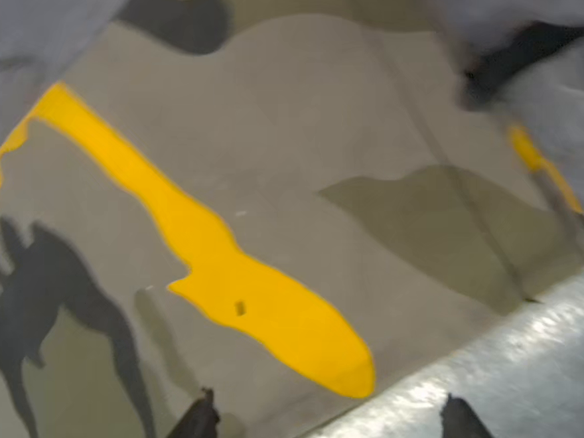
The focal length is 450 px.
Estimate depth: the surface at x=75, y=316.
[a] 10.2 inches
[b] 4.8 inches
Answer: [a] 10.2 inches
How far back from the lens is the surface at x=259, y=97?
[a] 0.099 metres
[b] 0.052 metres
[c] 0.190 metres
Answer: [c] 0.190 metres
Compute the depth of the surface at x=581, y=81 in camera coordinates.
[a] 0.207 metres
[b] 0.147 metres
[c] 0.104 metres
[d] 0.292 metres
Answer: [b] 0.147 metres
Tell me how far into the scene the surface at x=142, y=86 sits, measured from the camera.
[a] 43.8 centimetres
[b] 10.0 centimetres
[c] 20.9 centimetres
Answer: [c] 20.9 centimetres
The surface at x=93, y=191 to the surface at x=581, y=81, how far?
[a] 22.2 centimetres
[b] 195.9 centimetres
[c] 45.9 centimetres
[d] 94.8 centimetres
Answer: [a] 22.2 centimetres
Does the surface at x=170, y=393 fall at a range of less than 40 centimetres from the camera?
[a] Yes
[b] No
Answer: [a] Yes
